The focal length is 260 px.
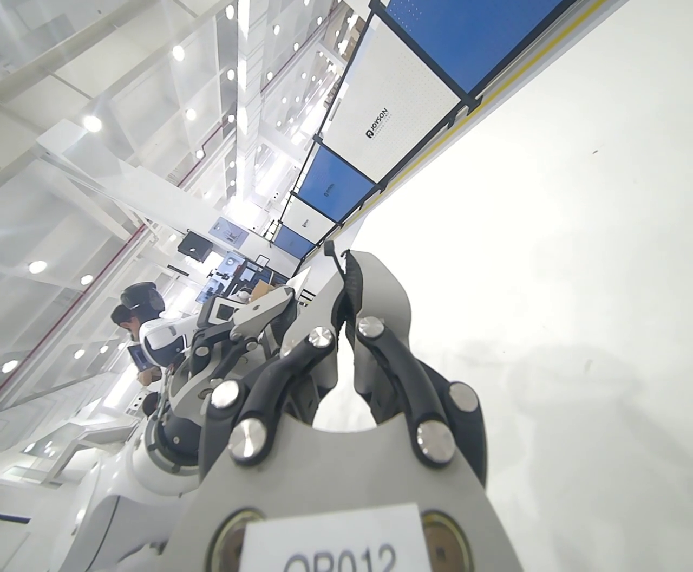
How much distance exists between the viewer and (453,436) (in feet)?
0.21

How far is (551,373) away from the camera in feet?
0.49

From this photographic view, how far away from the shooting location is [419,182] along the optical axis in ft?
1.65

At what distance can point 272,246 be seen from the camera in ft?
15.05

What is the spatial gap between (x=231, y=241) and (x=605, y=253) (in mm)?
4738

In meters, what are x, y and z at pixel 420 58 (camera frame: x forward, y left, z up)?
(1.899, -0.550, 1.685)

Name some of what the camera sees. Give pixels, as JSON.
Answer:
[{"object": "zip tie", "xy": [329, 252]}]

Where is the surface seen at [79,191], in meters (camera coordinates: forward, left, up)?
(3.894, 4.437, 1.342)

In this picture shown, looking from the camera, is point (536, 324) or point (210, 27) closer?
point (536, 324)

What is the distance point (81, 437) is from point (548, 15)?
797.3 centimetres

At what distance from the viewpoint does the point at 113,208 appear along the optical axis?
4.46m

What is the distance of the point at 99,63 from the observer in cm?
347.3

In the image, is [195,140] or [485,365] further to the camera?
[195,140]

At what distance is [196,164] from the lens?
5.38 m

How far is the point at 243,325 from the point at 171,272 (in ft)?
21.39

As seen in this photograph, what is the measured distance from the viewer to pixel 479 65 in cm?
179.5

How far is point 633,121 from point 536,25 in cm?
217.6

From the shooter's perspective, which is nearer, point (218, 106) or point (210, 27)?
point (210, 27)
